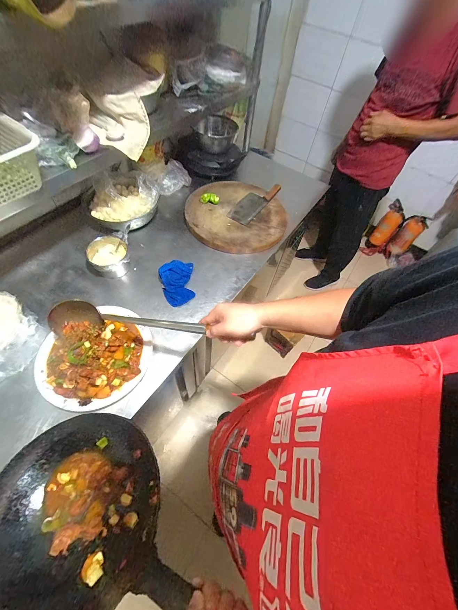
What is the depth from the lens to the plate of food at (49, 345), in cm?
67.7
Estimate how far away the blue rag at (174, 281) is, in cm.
85.9
